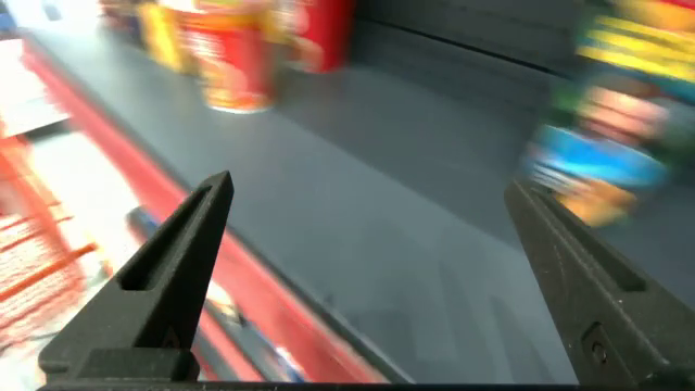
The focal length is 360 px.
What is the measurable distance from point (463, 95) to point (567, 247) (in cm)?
36.9

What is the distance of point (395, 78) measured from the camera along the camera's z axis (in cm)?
46.0

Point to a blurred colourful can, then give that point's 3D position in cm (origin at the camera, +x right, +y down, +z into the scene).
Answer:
[608, 118], at (17.7, -5.2, 24.0)

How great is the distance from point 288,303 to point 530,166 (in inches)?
9.90

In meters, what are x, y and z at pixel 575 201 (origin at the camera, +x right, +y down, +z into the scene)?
(0.181, 0.005, 0.282)

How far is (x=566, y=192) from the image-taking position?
0.284m

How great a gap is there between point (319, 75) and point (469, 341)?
0.369 metres

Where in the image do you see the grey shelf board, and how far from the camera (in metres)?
(381, 206), 0.290 metres

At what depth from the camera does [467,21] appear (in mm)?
381

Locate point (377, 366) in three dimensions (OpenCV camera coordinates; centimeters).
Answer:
(1.7, 9.9, 20.4)

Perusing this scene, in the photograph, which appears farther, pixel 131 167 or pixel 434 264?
pixel 131 167

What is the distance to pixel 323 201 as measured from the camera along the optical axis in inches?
11.50

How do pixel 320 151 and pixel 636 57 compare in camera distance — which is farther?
pixel 320 151

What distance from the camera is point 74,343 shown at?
0.064 metres

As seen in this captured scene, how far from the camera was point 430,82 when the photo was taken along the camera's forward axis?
0.444 metres

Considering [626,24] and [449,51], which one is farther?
[449,51]

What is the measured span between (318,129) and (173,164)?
0.143 m

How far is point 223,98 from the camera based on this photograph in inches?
15.32

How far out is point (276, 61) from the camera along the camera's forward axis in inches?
17.85
